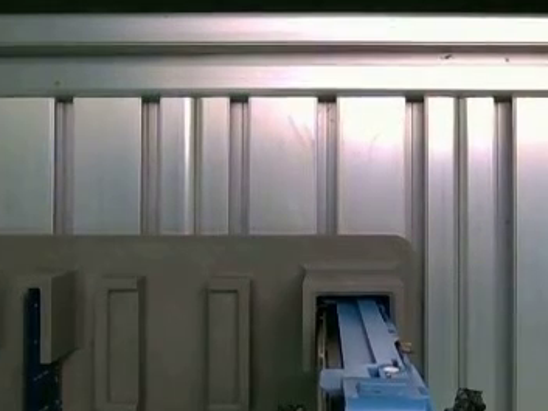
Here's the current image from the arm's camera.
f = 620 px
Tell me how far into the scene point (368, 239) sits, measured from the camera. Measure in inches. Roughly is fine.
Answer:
10
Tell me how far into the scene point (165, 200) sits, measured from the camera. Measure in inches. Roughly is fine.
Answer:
11
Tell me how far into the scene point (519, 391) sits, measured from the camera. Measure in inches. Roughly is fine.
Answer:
11
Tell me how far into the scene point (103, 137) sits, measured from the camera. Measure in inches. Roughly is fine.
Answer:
11
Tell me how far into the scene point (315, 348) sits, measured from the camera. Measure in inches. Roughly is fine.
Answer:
9
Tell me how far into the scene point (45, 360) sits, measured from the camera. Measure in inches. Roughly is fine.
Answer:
10
